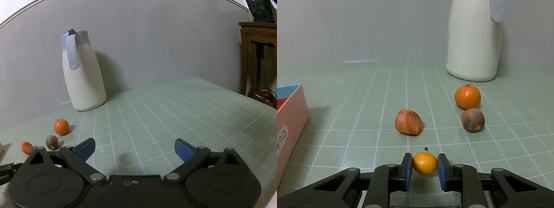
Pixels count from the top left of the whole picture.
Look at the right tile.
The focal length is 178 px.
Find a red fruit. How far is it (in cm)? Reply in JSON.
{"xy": [408, 122], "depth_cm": 20.8}
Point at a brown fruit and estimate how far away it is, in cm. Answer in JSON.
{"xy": [473, 119], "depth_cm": 21.7}
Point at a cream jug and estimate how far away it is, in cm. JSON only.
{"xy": [473, 32], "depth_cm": 32.7}
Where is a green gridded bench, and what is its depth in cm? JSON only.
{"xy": [520, 141], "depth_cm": 21.4}
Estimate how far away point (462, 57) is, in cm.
36.4
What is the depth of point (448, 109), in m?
0.281
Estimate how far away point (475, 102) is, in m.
0.264
